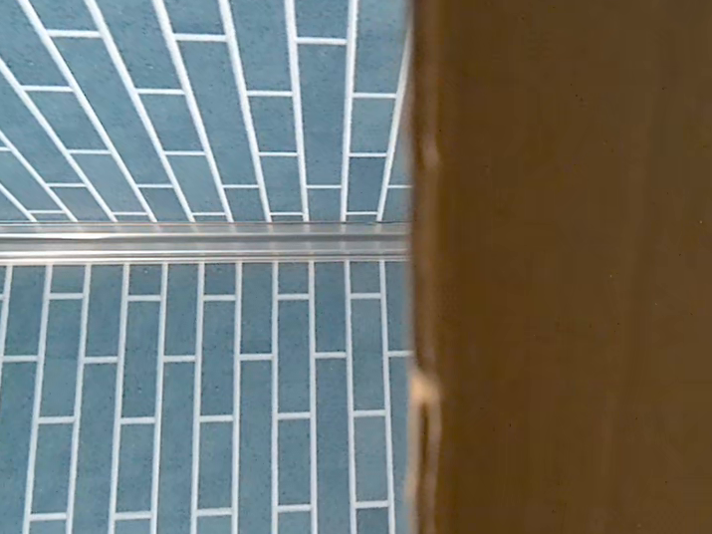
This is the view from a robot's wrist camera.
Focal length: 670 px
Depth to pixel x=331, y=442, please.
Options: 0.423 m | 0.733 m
0.733 m

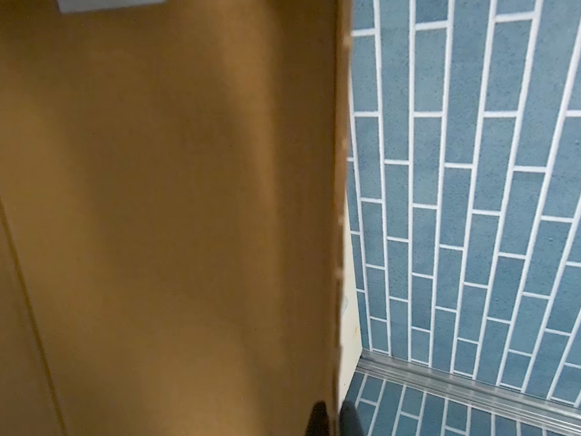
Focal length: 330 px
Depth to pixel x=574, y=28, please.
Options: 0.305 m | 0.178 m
0.305 m

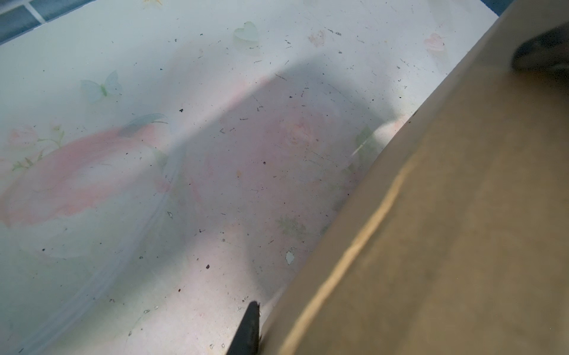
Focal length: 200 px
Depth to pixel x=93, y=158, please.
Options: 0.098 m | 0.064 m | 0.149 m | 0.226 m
0.226 m

